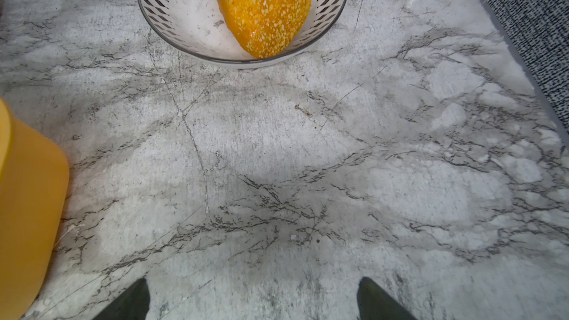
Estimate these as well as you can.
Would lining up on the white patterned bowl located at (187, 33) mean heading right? No
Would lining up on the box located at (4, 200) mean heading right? No
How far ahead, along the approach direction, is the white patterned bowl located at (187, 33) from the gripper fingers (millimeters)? About 203 mm.
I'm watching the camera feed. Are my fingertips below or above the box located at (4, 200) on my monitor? Below.
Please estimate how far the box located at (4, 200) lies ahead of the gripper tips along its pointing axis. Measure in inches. Approx. 1.6 in.
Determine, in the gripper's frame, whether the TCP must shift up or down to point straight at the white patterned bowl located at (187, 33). Up.
